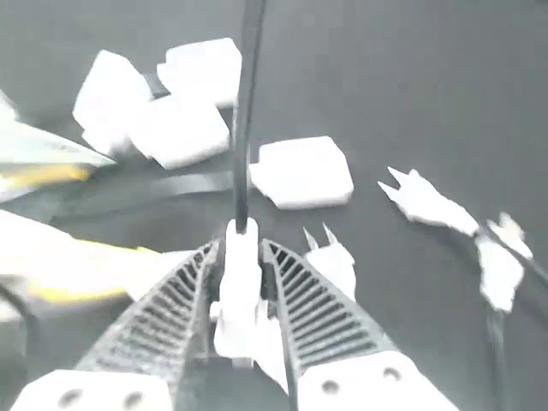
Depth to the spot at pixel (503, 25), please.
32.9cm
Distance of the white plug seen at (235, 292) from the lens?
11.1cm
Estimate the distance from the camera to the spot at pixel (100, 324).
21.9cm
Please give distance of the white plug seen at (235, 292) from the spot at pixel (505, 43).
33.1cm
please estimate depth for the spot at pixel (202, 264)
11.6cm
Range to the spot at pixel (505, 43)?
32.0cm
Check the photo: how much farther is the spot at pixel (257, 123) than the spot at pixel (211, 290)?
16.9cm
What's the depth to the spot at pixel (526, 182)?
26.5cm
